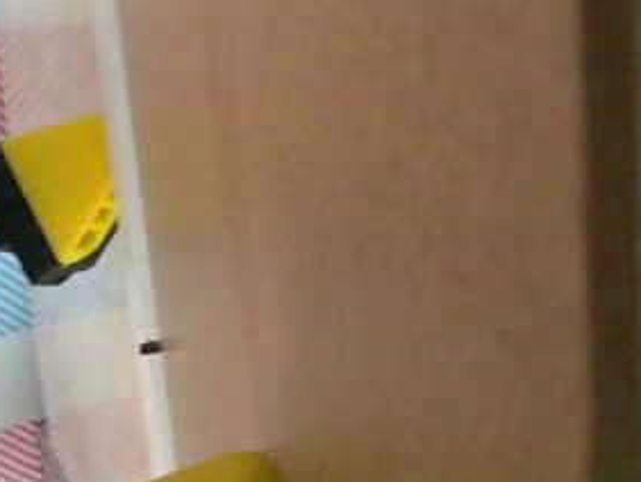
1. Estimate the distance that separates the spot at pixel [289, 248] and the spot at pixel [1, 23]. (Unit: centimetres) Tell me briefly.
61.2 cm
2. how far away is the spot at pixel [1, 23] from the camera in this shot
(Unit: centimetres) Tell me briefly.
That's 63.8 cm.
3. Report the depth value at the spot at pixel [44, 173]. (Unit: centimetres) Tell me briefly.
That's 35.2 cm.
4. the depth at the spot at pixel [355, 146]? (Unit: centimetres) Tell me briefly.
It's about 7.0 cm away.
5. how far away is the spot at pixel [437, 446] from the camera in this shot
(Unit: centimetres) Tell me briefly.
6.3 cm or so.
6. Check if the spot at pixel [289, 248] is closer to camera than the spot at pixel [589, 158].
No.
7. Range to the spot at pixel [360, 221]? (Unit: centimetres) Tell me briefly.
7.2 cm, roughly.
